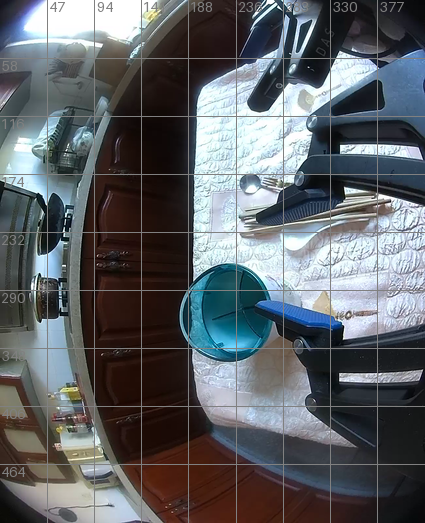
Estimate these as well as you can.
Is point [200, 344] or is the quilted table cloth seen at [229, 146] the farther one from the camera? I'd go with the quilted table cloth seen at [229, 146].
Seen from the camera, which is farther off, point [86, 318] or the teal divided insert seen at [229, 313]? It would be point [86, 318].
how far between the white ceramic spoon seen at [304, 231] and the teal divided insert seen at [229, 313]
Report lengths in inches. About 6.5 inches.
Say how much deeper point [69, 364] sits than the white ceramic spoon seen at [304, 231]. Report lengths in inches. Point [69, 364] is 28.3 inches farther back.
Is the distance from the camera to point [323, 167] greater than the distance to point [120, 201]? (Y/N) N
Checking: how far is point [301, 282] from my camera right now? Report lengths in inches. It's about 11.4 inches away.
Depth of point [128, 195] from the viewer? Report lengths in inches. Depth: 33.8 inches.
